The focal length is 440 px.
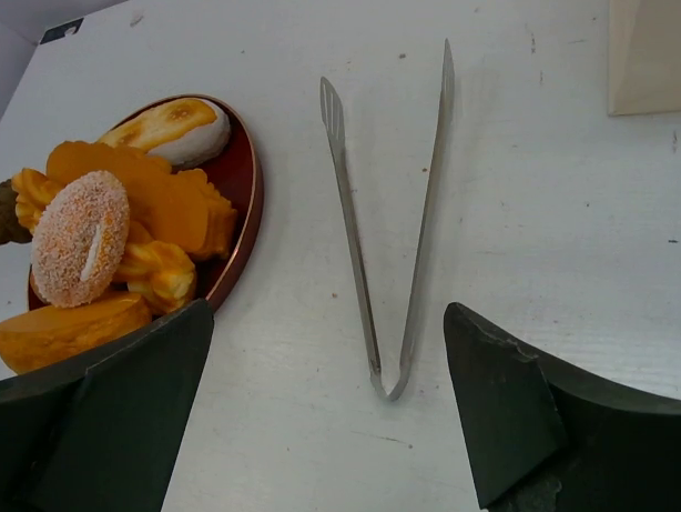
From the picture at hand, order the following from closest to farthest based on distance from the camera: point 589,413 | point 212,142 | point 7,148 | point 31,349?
point 589,413, point 31,349, point 212,142, point 7,148

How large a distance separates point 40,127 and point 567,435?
2.620ft

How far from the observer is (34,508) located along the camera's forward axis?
70 millimetres

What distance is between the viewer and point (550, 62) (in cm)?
33.5

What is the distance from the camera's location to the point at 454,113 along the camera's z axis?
354 mm

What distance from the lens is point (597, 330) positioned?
0.832ft

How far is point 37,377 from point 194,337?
53mm

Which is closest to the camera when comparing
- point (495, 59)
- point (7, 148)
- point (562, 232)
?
point (562, 232)

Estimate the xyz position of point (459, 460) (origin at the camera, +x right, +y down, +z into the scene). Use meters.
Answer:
(0.072, 0.124, 0.259)

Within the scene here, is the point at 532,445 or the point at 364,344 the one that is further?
the point at 364,344

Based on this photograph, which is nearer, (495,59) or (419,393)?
(419,393)

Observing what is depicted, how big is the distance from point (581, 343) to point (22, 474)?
0.888 feet

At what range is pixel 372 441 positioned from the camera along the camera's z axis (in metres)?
0.285

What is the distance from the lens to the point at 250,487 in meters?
0.309

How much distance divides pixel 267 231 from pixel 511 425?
32.3 cm

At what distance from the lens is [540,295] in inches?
10.81

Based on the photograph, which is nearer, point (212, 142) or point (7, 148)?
point (212, 142)

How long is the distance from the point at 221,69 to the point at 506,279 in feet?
1.348

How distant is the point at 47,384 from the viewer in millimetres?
77

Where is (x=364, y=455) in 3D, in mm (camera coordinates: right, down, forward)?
(16, 132, 284)

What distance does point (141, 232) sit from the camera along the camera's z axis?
37.1 cm

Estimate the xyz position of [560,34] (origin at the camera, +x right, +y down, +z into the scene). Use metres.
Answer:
(0.173, -0.174, 0.340)

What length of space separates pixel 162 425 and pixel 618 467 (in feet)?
0.331
